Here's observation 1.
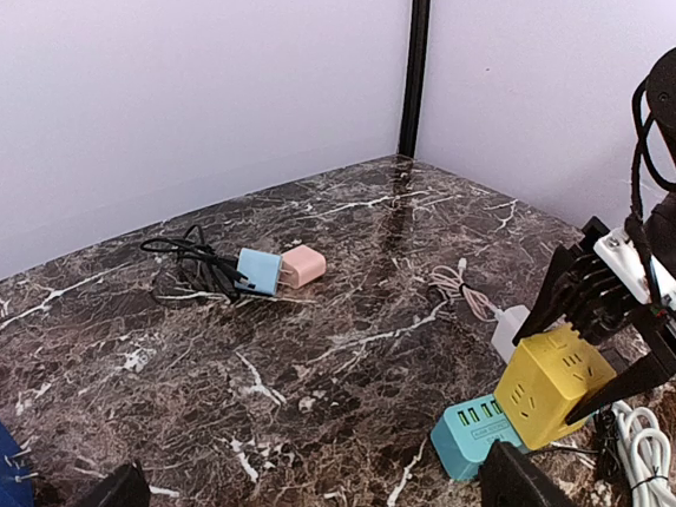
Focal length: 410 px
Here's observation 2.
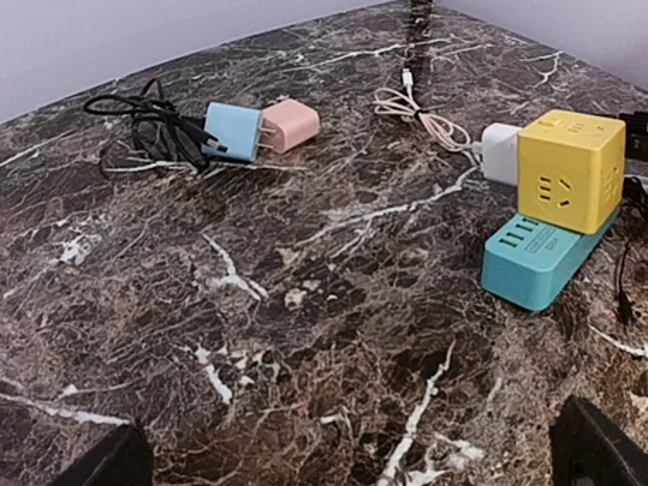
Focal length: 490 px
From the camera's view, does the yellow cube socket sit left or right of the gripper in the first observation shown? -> right
